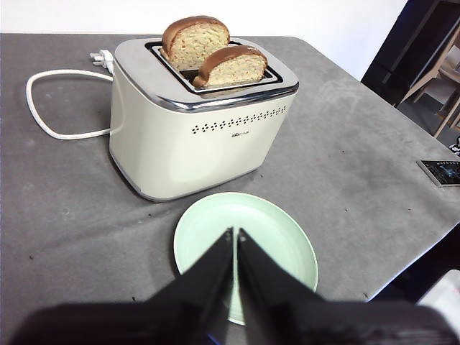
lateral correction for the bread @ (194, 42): left
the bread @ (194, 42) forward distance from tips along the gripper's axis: 34 cm
